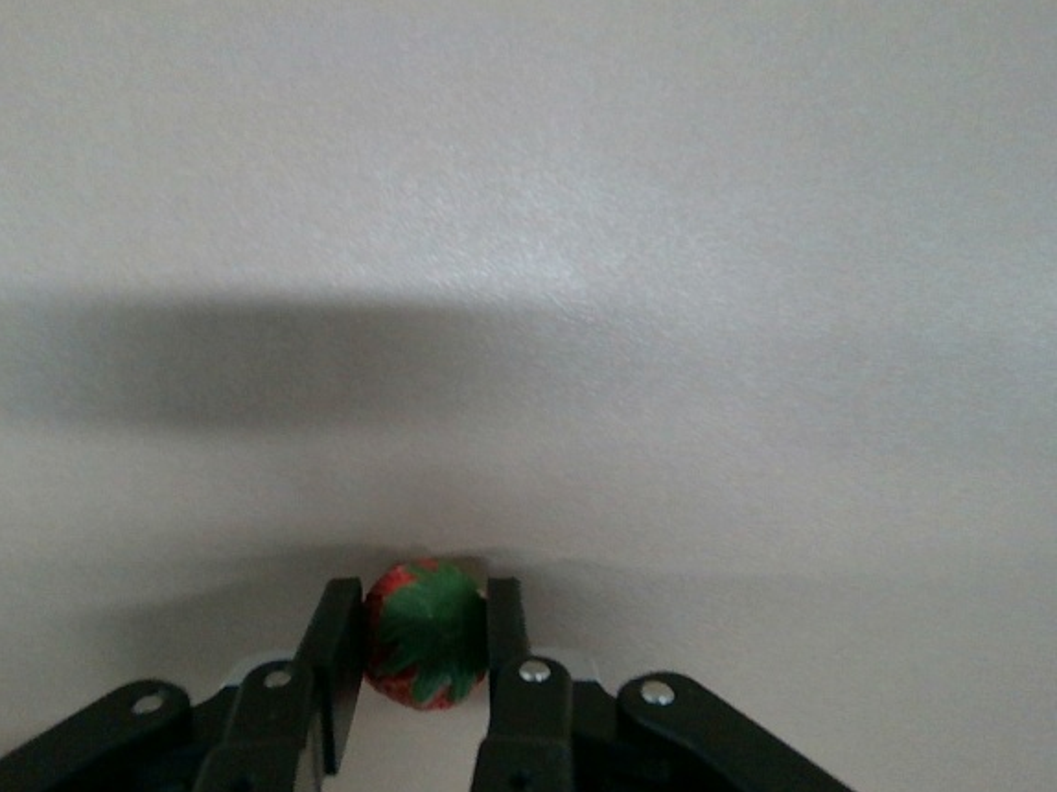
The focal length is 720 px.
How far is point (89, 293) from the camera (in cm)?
15.4
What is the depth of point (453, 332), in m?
0.159
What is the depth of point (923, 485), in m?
0.168
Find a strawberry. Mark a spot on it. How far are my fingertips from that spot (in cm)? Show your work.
Where the fingertips would meet: at (425, 629), depth ≈ 16.4 cm
Strawberry: at (424, 606), depth ≈ 14.3 cm
Ahead = object depth − fingertip depth = 14.3 − 16.4 = -2.1 cm
Right of the fingertips ≈ 0.1 cm
Down from the fingertips ≈ -1.2 cm
Total distance = √(ahead² + right² + down²) = √((-2.1)² + 0.1² + (-1.2)²) = 2.4 cm
